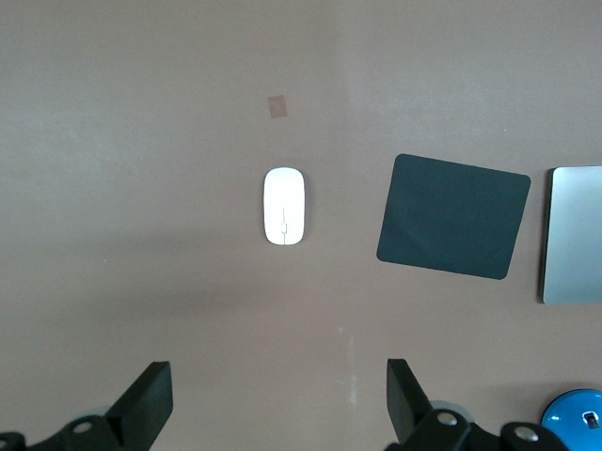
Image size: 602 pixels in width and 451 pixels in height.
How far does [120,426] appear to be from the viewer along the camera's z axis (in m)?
0.113

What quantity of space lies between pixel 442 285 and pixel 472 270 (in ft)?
0.168

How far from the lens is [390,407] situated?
0.141 metres

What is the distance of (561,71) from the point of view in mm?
514

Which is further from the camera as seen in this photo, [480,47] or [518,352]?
[518,352]

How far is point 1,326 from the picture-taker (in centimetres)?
56.4

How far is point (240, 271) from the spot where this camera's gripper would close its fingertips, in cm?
40.0

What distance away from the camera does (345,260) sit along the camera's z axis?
0.554 meters

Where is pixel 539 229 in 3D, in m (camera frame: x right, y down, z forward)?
(0.357, 0.000, 0.549)

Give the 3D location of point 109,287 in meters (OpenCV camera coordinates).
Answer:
(-0.298, 0.088, 0.556)

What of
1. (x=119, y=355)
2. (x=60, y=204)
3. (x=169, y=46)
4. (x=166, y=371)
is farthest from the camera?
(x=119, y=355)

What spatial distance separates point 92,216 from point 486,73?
0.609 meters

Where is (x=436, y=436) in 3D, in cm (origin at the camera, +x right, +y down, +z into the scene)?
(3.5, 5.5, 9.6)

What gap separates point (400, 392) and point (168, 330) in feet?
1.692

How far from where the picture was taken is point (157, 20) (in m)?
0.496

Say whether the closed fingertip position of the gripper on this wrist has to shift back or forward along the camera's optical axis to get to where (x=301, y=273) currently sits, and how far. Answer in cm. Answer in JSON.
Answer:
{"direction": "forward", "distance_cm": 39.3}

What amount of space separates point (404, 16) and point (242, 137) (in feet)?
0.923

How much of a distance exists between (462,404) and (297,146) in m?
0.494

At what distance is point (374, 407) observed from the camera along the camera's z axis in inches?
23.35

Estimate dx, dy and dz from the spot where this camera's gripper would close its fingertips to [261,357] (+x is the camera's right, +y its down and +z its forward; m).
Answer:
(-0.058, 0.141, 0.413)

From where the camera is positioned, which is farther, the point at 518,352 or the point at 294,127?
the point at 518,352

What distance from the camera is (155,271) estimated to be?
21.78 inches

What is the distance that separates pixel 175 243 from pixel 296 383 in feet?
0.962

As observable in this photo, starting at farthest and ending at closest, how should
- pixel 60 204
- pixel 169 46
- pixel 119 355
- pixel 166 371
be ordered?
1. pixel 119 355
2. pixel 60 204
3. pixel 169 46
4. pixel 166 371

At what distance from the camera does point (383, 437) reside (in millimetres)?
602

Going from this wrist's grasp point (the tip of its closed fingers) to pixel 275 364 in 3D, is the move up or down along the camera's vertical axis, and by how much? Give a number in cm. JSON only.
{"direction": "down", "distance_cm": 15.2}

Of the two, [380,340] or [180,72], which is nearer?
[180,72]
